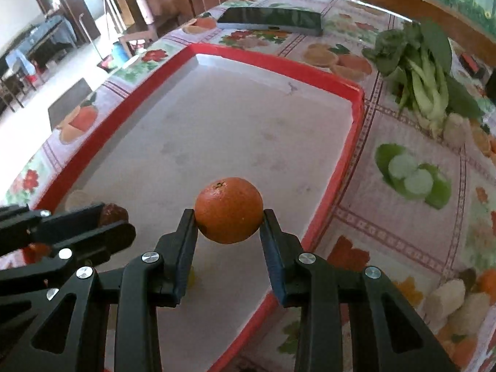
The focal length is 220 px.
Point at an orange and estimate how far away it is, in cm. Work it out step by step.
Position in the image: (228, 208)
Edges: (195, 218), (262, 202)
Span in the image = sqrt((262 - 195)**2 + (218 - 202)**2) = 69 px
True span ~ 3.5 cm
Depth = focal length * true span / span in the image = 220 * 3.5 / 69 = 11.2 cm
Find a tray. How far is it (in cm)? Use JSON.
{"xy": [214, 114], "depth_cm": 20.7}
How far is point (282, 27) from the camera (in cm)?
27.9
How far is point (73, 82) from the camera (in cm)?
200.4
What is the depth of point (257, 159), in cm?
17.4
